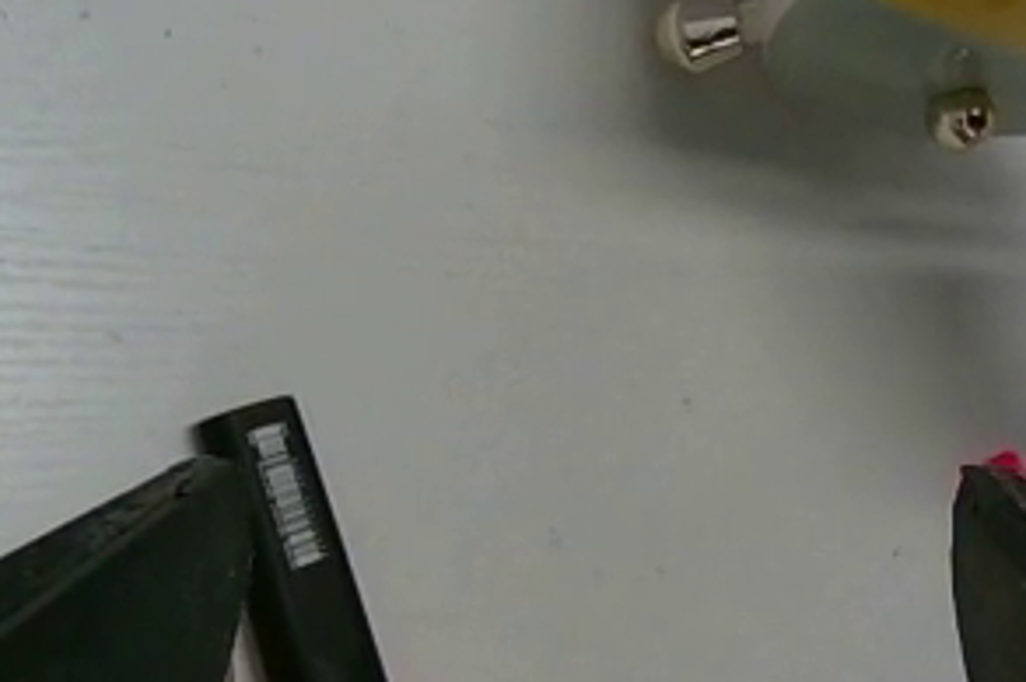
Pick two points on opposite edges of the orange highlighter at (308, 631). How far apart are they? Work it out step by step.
True size ≈ 2.5 cm
Endpoints: (258, 646), (366, 616)
Size in the image = sqrt((366 - 258)^2 + (646 - 616)^2) = 112 px
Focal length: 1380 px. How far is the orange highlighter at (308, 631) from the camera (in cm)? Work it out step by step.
Distance = focal length * true size / size in the image = 1380 * 2.5 / 112 = 30.8 cm
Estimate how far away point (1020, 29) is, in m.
0.393
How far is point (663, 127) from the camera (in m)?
0.440
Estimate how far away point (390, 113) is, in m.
0.363
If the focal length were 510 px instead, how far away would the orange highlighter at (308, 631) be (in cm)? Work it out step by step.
Distance = focal length * true size / size in the image = 510 * 2.5 / 112 = 11.4 cm
